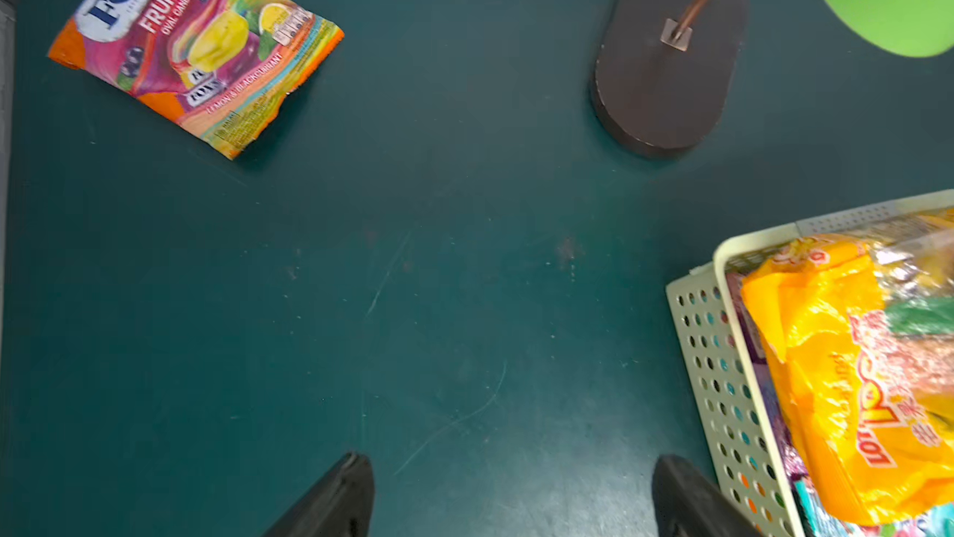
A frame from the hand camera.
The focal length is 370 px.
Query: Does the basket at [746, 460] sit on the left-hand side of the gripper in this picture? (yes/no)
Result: No.
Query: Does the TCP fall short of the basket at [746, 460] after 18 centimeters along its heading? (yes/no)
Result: No.
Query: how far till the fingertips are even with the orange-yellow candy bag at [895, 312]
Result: 10.5 centimeters.
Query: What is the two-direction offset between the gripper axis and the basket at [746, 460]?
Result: Right: 15.1 centimeters, down: 12.2 centimeters.
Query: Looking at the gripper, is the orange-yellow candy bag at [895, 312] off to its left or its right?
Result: Right.
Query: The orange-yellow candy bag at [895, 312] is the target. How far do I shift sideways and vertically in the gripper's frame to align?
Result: Right: 20.8 centimeters, down: 2.1 centimeters.
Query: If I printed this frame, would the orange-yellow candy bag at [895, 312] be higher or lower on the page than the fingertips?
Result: Higher.
